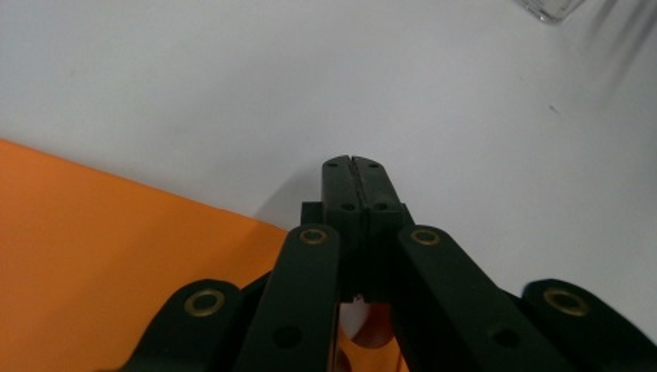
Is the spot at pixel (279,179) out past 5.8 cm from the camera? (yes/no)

yes

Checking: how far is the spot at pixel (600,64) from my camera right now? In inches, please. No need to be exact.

6

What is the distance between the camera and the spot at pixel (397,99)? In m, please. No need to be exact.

0.13

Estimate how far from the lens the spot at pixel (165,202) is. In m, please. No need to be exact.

0.10

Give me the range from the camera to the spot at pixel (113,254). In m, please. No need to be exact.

0.10

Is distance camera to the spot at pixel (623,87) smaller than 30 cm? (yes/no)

yes

